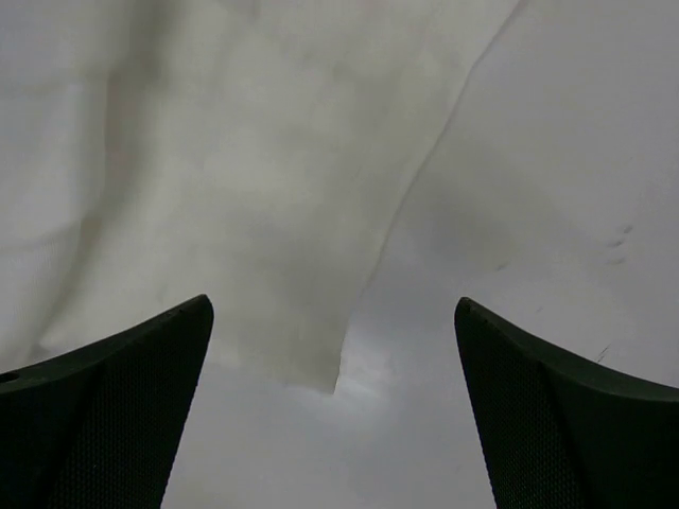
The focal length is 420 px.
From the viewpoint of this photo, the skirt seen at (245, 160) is 22 centimeters away.
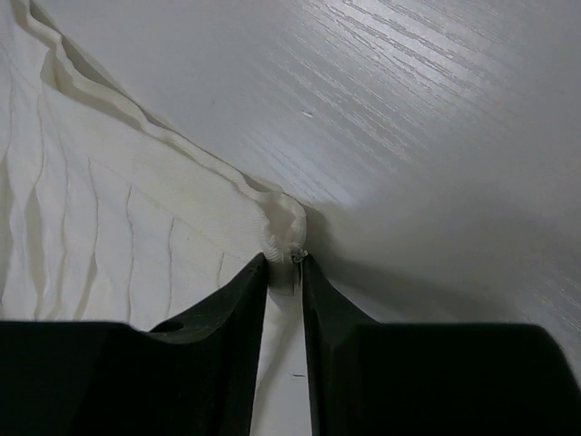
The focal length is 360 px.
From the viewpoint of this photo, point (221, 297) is 10 centimeters away.
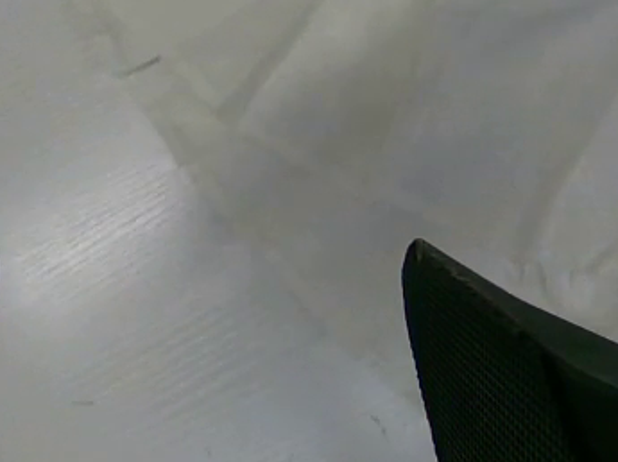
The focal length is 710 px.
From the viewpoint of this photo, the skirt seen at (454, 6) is 33 centimeters away.
